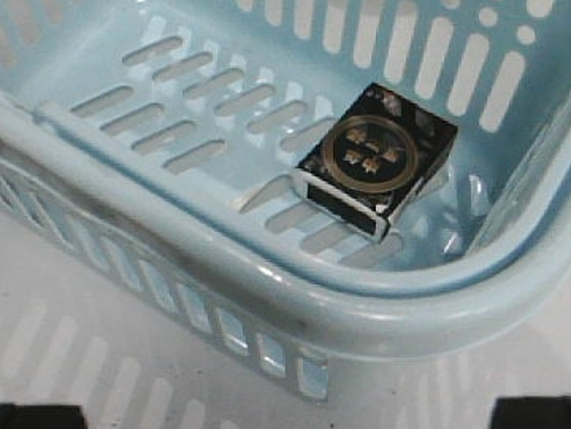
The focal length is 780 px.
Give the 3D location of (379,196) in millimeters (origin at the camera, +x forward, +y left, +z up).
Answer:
(382, -46, 9)

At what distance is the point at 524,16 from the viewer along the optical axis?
0.346 meters

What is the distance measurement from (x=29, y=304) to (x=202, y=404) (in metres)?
0.101

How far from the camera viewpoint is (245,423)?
1.156 ft

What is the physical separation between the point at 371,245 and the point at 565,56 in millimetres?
125

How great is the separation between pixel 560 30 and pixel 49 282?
26.3 centimetres

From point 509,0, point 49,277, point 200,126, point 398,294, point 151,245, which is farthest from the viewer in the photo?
point 200,126

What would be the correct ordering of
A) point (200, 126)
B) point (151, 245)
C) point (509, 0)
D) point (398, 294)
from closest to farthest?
point (398, 294) < point (151, 245) < point (509, 0) < point (200, 126)

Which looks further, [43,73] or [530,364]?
[43,73]

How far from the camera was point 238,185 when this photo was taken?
41.4 cm

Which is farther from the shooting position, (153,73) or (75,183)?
(153,73)

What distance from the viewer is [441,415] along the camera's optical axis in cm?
35.7

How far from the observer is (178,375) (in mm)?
363

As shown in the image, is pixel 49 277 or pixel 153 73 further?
pixel 153 73

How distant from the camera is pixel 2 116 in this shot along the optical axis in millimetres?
205

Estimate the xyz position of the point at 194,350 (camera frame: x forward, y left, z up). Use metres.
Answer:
(0.370, 0.044, -0.065)

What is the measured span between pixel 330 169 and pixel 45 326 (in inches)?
6.28

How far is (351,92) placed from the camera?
435 millimetres

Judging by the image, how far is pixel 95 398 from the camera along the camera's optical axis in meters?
0.357

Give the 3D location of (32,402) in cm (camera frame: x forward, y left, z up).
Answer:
(35.7, 11.7, -8.7)

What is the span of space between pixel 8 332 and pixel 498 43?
267mm

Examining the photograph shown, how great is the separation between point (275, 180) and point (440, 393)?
13.8 centimetres

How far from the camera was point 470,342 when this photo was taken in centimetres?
19.2
